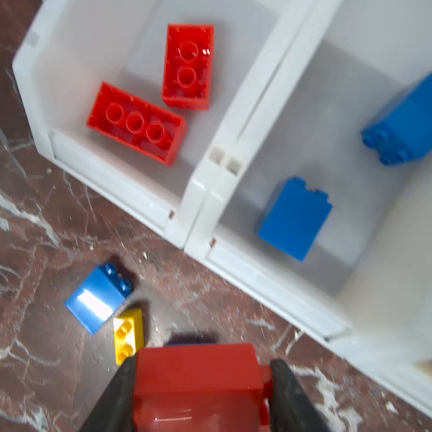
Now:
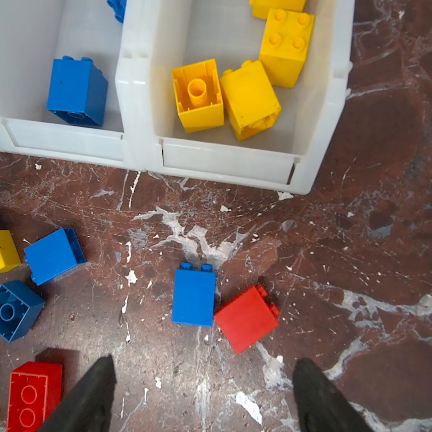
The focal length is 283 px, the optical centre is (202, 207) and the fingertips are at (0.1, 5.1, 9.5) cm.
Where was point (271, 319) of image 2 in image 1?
out of view
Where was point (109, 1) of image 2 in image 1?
[365, 136]
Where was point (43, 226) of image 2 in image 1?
[181, 324]
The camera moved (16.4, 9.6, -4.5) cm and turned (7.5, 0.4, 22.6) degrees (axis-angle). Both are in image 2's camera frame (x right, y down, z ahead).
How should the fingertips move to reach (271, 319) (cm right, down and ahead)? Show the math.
Same point in image 1: out of view, so can't triangulate
Estimated depth: about 21.0 cm
Right of the camera: about 5.1 cm
Down from the camera: about 7.7 cm
From the fingertips = (right, down, depth) - fingertips = (5.1, 7.7, 21.0) - (0.1, 5.1, 9.5) = (5.0, 2.6, 11.5) cm
Between the fingers? no
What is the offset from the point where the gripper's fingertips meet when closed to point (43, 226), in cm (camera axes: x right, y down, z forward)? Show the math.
Same point in image 1: (181, 324)
Lens distortion: small
Corrected for the turn = (181, 324) rotated by (-7.5, -0.4, -22.6) degrees = (235, 369)
Shift in x = 235 - 43 = 192 px
Pixels from centre = 235 - 202 = 33 px
Depth = (focal length * move right - pixels from centre * move ahead) / shift = (283 * 16.4 - 33 * (-4.5)) / 192 = (4641.2 - (-148.5)) / 192 = 4789.7 / 192 = 24.9 cm
Right of the camera = (x - centre x) * depth / focal length = (43 - 202) * 24.9 / 283 = -14.0 cm
Down from the camera = (y - centre y) * depth / focal length = (226 - 207) * 24.9 / 283 = 1.7 cm
From the fingertips = (right, down, depth) - fingertips = (-14.0, 1.7, 24.9) - (0.1, 5.1, 9.5) = (-14.1, -3.4, 15.4) cm
Between the fingers? no
